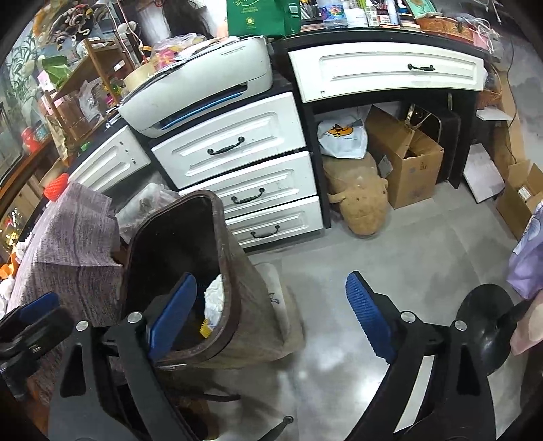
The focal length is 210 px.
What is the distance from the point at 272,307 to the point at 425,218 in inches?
30.00

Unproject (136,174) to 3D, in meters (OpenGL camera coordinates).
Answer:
(-0.488, 0.163, -0.623)

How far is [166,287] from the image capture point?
39.2 centimetres

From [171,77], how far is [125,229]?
59.3cm

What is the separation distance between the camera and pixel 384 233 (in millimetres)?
778

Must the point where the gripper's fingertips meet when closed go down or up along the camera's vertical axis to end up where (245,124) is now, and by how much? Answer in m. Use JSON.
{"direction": "up", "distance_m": 0.288}

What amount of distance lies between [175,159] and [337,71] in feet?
1.68

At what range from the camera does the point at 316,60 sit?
1.276 feet

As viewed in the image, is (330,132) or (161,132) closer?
(161,132)

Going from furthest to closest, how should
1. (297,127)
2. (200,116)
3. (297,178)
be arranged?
(297,178)
(297,127)
(200,116)

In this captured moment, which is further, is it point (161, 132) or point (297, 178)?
point (297, 178)

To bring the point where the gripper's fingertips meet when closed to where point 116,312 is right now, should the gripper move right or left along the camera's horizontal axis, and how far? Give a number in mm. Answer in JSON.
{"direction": "left", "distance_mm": 264}

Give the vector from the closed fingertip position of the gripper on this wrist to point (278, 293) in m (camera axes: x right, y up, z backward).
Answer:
(0.015, -0.159, -0.398)

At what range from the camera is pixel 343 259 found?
767 millimetres

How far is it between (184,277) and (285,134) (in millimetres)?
517

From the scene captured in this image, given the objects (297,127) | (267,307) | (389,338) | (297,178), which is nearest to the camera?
(389,338)

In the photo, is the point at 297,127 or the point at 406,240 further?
the point at 406,240

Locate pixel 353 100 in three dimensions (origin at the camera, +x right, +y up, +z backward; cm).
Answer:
(22.5, 33.2, -48.4)

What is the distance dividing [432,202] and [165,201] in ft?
3.71

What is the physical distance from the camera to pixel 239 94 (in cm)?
43.6

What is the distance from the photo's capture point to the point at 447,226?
0.68 m

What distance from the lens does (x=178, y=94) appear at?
393 millimetres

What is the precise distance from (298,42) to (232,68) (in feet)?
0.56

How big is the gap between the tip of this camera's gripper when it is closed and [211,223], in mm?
314

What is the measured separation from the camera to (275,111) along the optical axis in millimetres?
487

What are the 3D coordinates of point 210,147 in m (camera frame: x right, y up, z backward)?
(-0.174, 0.203, -0.546)

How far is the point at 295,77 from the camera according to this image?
1.420 feet
